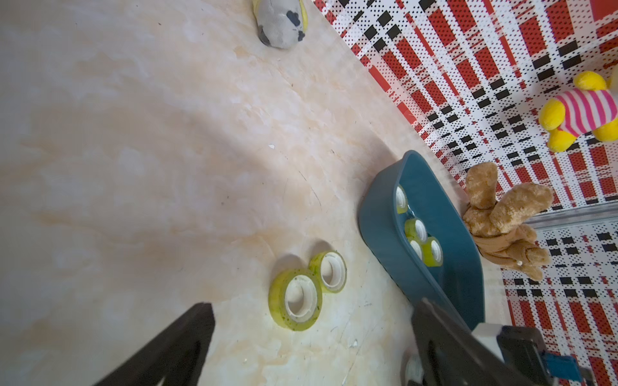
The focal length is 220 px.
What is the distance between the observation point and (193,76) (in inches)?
8.01

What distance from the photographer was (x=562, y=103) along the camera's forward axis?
0.39 meters

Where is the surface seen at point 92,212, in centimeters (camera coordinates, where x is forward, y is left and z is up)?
(13.5, 13.6, -1.3)

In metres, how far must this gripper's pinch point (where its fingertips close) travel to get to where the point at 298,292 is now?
0.12

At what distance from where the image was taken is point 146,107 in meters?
0.17

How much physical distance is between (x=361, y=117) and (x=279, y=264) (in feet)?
0.95

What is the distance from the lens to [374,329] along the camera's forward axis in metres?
0.26

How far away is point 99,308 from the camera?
12.5 centimetres

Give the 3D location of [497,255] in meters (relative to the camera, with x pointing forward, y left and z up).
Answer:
(0.548, -0.472, -0.154)

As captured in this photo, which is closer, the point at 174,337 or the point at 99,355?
the point at 174,337

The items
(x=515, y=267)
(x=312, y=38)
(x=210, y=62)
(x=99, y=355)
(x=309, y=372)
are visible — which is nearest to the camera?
(x=99, y=355)

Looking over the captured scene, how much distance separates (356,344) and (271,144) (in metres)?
0.23

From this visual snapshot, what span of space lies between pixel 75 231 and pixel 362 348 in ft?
0.88

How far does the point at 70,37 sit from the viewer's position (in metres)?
0.15

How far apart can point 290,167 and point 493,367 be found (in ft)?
0.70

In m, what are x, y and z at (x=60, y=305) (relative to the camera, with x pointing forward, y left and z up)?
(0.117, 0.135, -0.058)

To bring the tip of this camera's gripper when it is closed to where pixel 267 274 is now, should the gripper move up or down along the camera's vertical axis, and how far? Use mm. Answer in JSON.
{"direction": "down", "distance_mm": 21}

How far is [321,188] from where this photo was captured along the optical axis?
271 mm

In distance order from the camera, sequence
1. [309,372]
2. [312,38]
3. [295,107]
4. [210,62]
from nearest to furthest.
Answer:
[309,372]
[210,62]
[295,107]
[312,38]

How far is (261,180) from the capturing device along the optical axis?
0.22 meters

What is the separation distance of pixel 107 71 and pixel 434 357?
0.841 feet

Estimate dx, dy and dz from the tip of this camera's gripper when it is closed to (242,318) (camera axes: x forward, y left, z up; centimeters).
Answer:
(7.7, 5.5, -4.5)

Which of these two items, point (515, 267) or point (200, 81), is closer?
point (200, 81)

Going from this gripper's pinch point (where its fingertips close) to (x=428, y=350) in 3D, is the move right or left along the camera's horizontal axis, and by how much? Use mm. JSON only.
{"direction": "right", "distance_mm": 46}

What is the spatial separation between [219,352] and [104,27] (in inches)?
9.70

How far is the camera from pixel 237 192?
199 millimetres

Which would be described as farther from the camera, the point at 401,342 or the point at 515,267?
the point at 515,267
